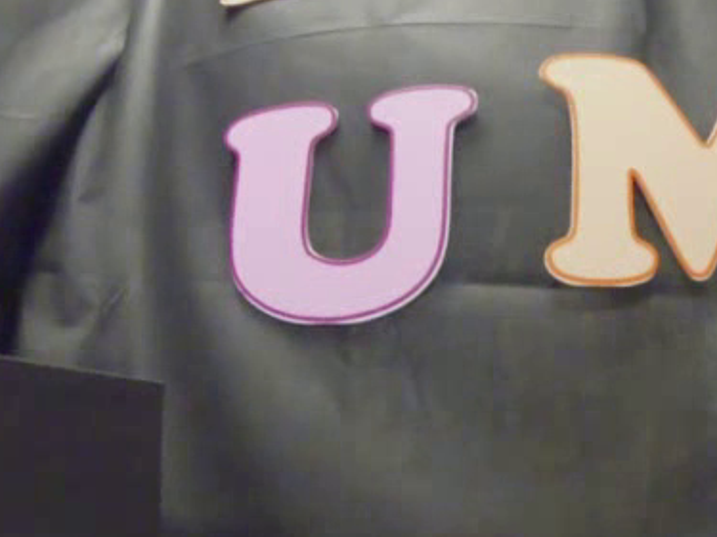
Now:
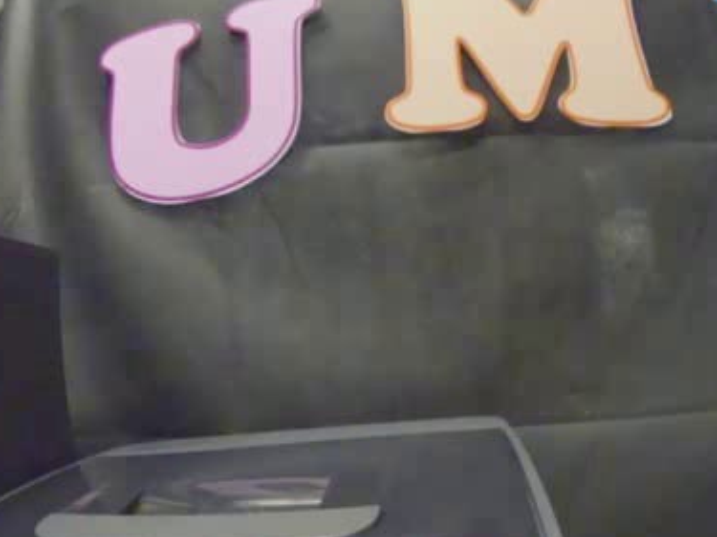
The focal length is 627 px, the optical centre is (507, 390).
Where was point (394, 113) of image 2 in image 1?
[555, 259]
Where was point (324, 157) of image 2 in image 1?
[469, 297]
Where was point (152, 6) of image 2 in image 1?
[285, 78]
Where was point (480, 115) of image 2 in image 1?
[650, 271]
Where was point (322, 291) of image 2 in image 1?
[452, 447]
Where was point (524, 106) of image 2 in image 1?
[698, 262]
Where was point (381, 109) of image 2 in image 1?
[540, 251]
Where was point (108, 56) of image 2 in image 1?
[234, 132]
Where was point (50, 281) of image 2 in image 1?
[146, 418]
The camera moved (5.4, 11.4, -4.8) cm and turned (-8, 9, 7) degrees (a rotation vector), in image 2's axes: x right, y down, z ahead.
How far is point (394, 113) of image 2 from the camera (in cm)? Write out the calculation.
In image 1: (555, 259)
Lens distortion: too large to triangulate
Depth ≈ 60.5 cm
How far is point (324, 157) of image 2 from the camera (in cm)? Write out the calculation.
In image 1: (469, 297)
Lens distortion: too large to triangulate
Depth ≈ 62.2 cm
